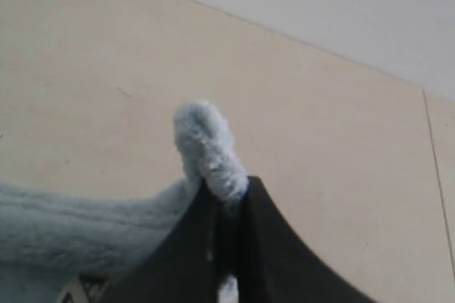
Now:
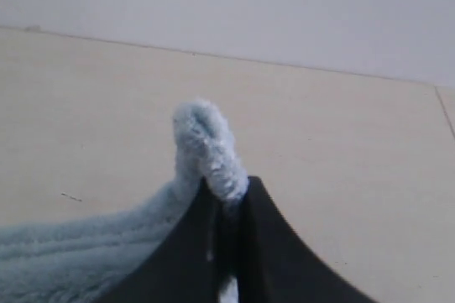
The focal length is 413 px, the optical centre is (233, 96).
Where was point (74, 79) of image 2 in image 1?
[141, 4]
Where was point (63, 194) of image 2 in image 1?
[123, 83]
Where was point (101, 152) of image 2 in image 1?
[155, 62]
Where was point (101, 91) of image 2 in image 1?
[161, 18]
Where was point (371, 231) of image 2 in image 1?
[354, 171]
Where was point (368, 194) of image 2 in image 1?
[358, 146]
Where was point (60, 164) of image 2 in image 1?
[123, 62]
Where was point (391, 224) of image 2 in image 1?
[371, 171]
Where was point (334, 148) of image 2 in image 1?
[339, 107]
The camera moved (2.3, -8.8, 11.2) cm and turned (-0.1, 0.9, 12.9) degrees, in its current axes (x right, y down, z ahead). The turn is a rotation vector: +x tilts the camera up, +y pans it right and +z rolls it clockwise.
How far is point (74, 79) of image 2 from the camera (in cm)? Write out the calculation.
Match in image 1: (141, 4)
Lens distortion: small
With the camera's turn undone = (141, 4) rotated by (0.1, -0.9, -12.9) degrees = (116, 27)
Shift in y = 27 − 79 = -52 px
Pixels from centre = 27 − 96 = -69 px
Depth = (focal length × move down − pixels from centre × move ahead) / shift = (413 × (-8.8) − (-69) × 11.2) / (-52) = (-3634.4 − (-772.8)) / (-52) = -2861.6 / (-52) = 55.0 cm
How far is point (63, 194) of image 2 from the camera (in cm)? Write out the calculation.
Match in image 1: (123, 83)
Lens distortion: small
With the camera's turn undone = (123, 83) rotated by (0.1, -0.9, -12.9) degrees = (116, 108)
Shift in y = 108 − 194 = -86 px
Pixels from centre = 108 − 96 = 12 px
Depth = (focal length × move down − pixels from centre × move ahead) / shift = (413 × (-8.8) − 12 × 11.2) / (-86) = (-3634.4 − 134.4) / (-86) = -3768.8 / (-86) = 43.8 cm
